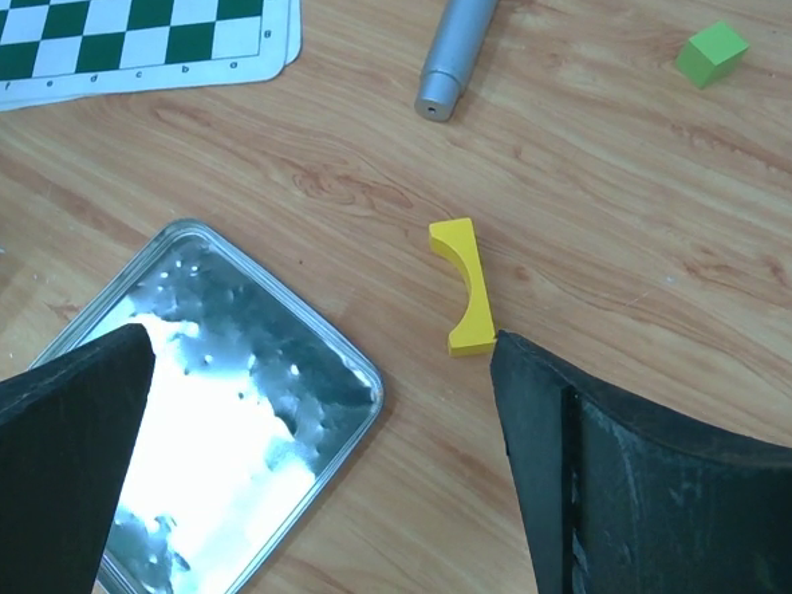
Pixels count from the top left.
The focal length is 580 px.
Is the shiny metal tray located at x=267, y=389 left or right of the gripper, and by how much? A rough figure will do. 39 millimetres to the left
how far is the yellow block located at x=453, y=233 off the gripper centerline, left or right? A rough figure will do. 69 millimetres to the right
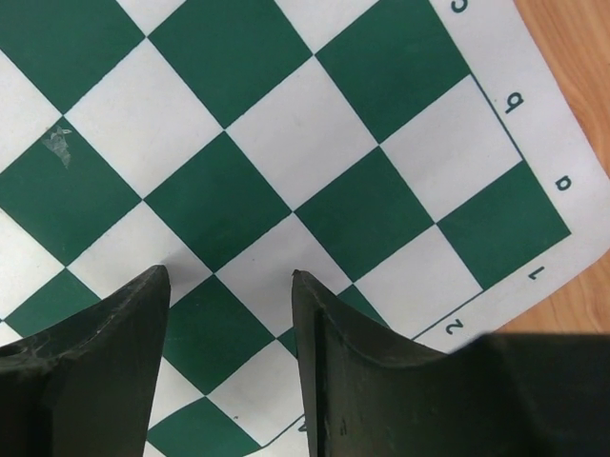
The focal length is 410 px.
Is the board located at x=236, y=140 left or right of the gripper, and by how much? A rough figure will do. 3 millimetres to the right
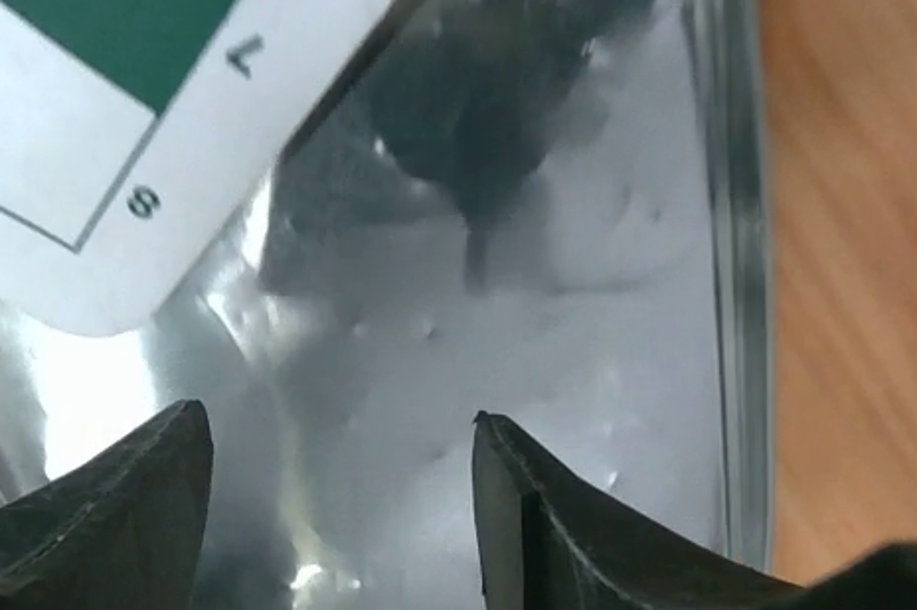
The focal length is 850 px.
Is the board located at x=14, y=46 left or right of the gripper, and by how much? A rough figure will do. 57 millimetres to the left
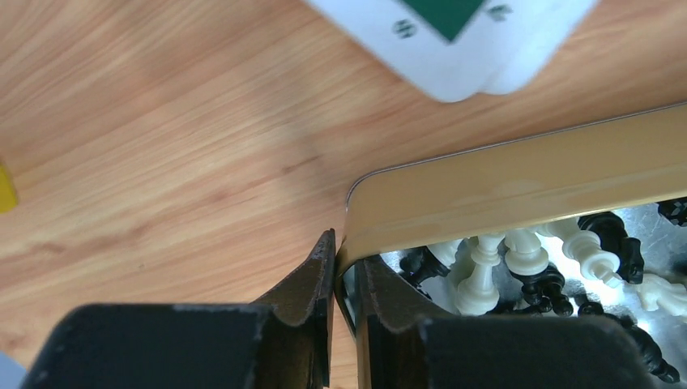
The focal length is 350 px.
Is the yellow block left or right of the gripper, and by how much? A rough figure will do. 171 millimetres to the left
